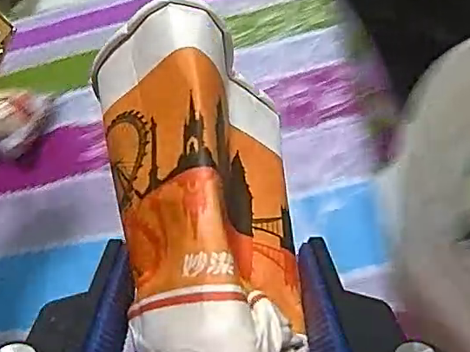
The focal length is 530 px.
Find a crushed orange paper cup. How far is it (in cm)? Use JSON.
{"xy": [191, 182], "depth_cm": 10.9}
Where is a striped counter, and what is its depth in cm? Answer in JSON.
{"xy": [38, 250], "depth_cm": 33.1}
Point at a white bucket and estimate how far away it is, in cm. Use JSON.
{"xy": [438, 112], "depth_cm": 28.9}
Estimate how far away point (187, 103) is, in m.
0.114
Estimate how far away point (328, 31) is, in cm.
43.5
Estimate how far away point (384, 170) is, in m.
0.322
